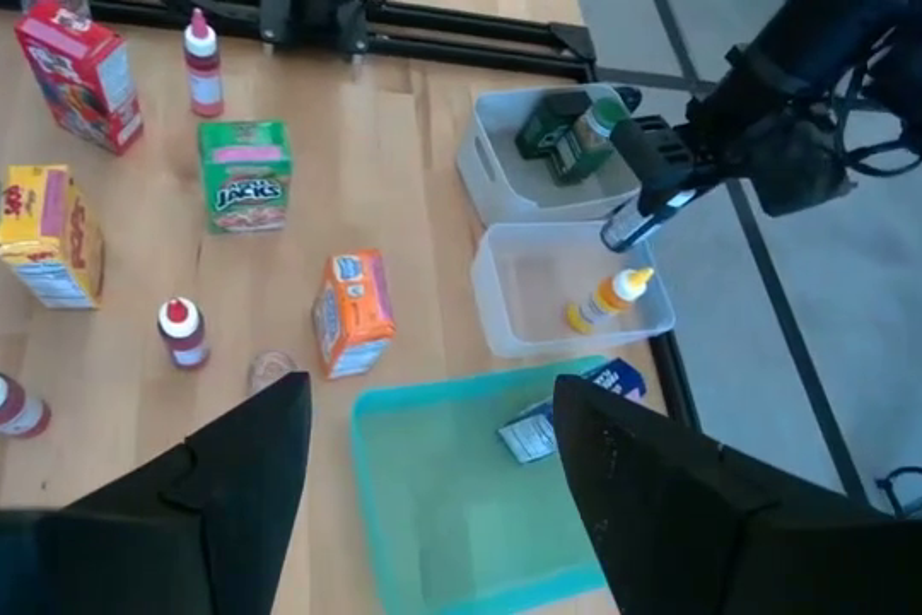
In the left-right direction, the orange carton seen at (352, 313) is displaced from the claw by 3.6 cm left.
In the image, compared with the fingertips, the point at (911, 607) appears lower.
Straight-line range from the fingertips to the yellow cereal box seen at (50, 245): 37.5 cm.
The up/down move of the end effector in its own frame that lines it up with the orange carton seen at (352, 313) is 9.6 cm down.
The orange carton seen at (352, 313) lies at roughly 41.2 cm from the camera.
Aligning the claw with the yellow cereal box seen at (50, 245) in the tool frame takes 24.7 cm left and 4.2 cm down.
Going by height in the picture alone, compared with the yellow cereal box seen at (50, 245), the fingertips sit lower.
